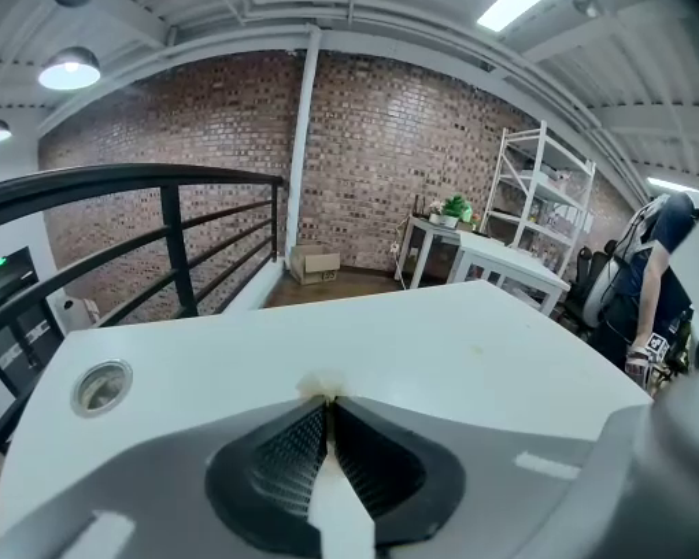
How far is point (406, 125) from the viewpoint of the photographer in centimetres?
185.6

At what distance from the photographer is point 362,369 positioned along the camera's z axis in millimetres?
185

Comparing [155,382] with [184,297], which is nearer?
[155,382]

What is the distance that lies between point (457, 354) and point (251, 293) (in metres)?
1.571

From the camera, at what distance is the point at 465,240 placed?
3.959 feet

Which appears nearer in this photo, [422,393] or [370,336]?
[422,393]

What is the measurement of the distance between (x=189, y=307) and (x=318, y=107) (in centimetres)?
211.4

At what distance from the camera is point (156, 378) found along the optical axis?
119mm

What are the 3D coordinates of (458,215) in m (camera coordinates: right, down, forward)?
(0.898, -0.532, 1.611)

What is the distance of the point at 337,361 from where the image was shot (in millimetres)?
189

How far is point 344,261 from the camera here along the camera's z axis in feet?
7.882

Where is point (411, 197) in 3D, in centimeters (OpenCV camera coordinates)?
(67.6, -88.1, 216.0)

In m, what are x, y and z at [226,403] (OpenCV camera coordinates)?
(-0.091, 0.093, 0.123)

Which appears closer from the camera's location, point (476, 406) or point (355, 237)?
point (476, 406)

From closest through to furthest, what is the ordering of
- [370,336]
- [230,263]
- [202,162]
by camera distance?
[370,336] → [202,162] → [230,263]

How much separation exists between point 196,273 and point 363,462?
300.6 cm

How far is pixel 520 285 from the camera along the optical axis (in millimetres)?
2298

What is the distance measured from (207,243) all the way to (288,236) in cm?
107.9

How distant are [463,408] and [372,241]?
224.3 cm

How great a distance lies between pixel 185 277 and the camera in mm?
715

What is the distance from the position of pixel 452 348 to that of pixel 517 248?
2.192m

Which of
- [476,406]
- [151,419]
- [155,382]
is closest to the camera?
[151,419]

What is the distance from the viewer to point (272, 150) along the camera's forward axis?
1.858 m
